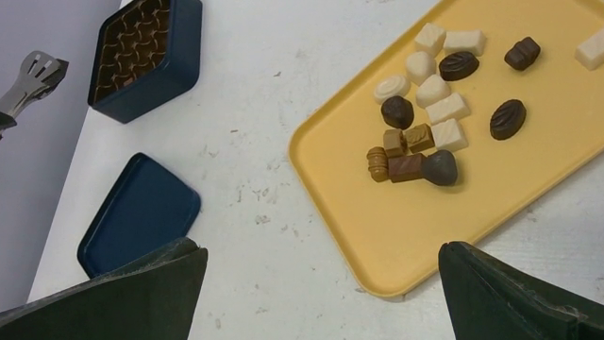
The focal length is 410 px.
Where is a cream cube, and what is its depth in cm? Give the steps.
Position in the image: (446, 130)
Endpoints: (443, 122), (454, 151)
Size in the image = sqrt((454 - 443)^2 + (151 - 122)^2) = 31 px
Actual size: about 2.8 cm
Depth = focal length * actual size / size in the image = 410 * 2.8 / 31 = 37.0 cm
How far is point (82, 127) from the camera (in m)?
0.80
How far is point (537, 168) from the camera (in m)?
0.33
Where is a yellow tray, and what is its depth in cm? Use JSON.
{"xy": [391, 220], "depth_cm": 38.1}
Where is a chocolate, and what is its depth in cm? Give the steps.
Position in the image: (507, 118)
Endpoints: (492, 135), (523, 104)
Size in the image = sqrt((523 - 492)^2 + (135 - 104)^2) = 44 px
Actual size: about 3.5 cm
Depth = focal length * actual size / size in the image = 410 * 3.5 / 44 = 32.6 cm
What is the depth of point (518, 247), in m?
0.32
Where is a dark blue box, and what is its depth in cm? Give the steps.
Position in the image: (146, 66)
Endpoints: (88, 96), (201, 15)
Size in the image = sqrt((201 - 88)^2 + (96 - 15)^2) = 139 px
Actual size: about 22.3 cm
Depth = focal length * actual size / size in the image = 410 * 22.3 / 139 = 65.8 cm
